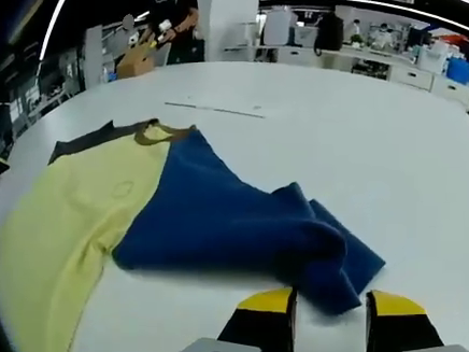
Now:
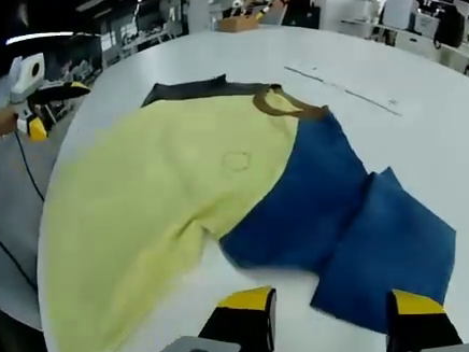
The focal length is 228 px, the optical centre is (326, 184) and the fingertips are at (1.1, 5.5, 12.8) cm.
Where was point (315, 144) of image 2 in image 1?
[185, 159]
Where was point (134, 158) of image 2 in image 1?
[47, 208]
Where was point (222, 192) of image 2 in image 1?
[112, 216]
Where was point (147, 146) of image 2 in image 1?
[55, 196]
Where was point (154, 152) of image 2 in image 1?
[60, 198]
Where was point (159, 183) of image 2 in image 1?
[67, 223]
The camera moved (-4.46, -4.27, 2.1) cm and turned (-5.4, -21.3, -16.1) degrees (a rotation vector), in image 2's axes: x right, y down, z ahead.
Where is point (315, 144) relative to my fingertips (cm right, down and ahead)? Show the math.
In image 1: (185, 159)
Lens distortion: too large to triangulate
Depth: about 24.7 cm
Right of the camera = (x - centre x) * depth / focal length = (315 - 326) * 24.7 / 228 = -1.2 cm
Down from the camera = (y - centre y) * depth / focal length = (144 - 184) * 24.7 / 228 = -4.3 cm
Offset = (right, down, depth) - fingertips = (-1.2, -4.3, 24.7) - (1.1, 5.5, 12.8) = (-2.3, -9.8, 11.9) cm
Between the fingers? no
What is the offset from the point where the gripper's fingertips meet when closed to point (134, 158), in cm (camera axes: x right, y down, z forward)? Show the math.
In image 1: (47, 208)
Lens distortion: too large to triangulate
Depth: about 19.6 cm
Right of the camera: about -22.5 cm
Down from the camera: about -3.0 cm
Offset = (right, down, depth) - fingertips = (-22.5, -3.0, 19.6) - (1.1, 5.5, 12.8) = (-23.6, -8.5, 6.8) cm
Between the fingers? no
